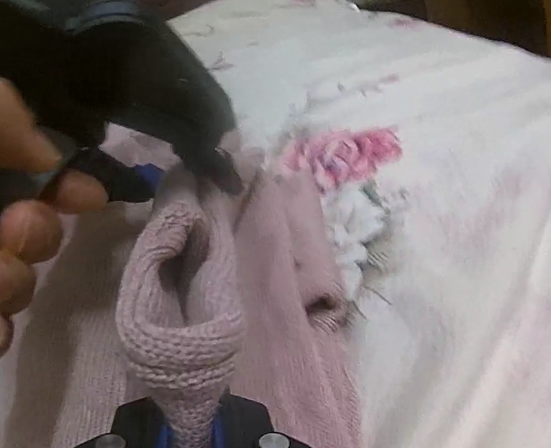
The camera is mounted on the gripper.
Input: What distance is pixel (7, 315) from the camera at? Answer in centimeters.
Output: It's about 8.9 cm away.
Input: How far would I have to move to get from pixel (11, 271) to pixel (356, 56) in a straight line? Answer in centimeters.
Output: About 61.9 cm apart.
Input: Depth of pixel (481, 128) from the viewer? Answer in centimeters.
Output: It's about 31.6 cm away.
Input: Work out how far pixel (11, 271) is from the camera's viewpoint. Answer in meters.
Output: I'd say 0.090 m.
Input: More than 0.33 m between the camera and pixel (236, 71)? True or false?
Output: true
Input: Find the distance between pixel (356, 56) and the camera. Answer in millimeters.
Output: I'd say 588 mm.
